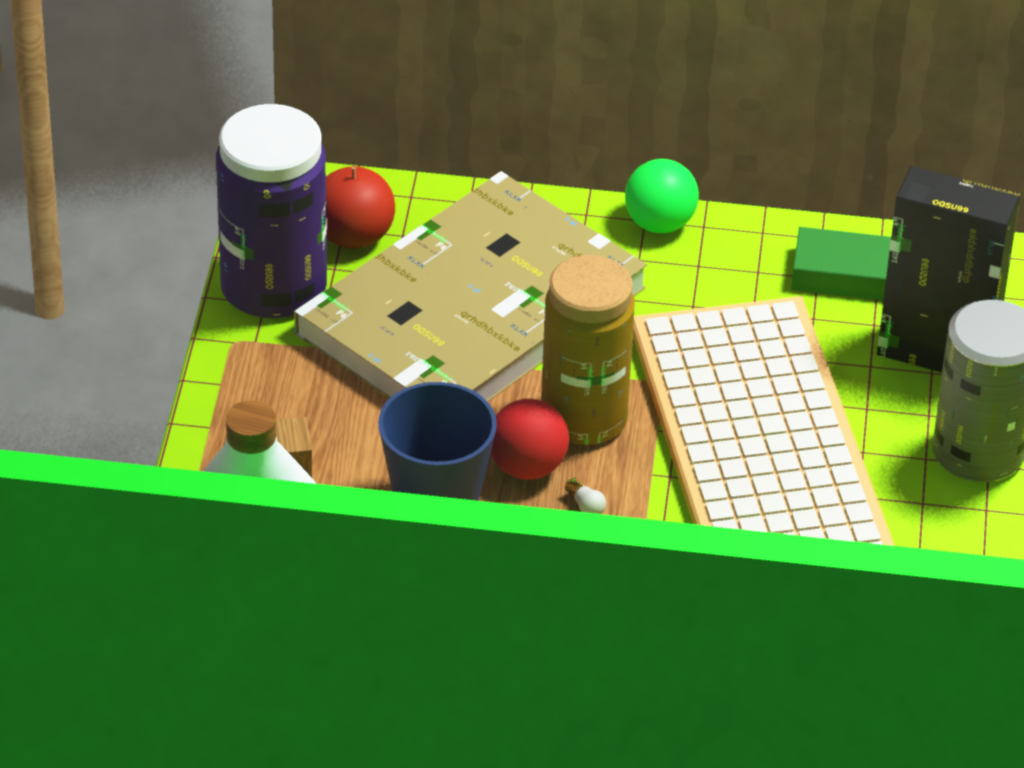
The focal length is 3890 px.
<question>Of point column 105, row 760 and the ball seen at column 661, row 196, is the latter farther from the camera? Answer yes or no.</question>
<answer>yes</answer>
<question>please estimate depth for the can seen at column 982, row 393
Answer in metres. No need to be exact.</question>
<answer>2.7</answer>
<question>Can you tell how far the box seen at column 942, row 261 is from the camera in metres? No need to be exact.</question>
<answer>2.8</answer>
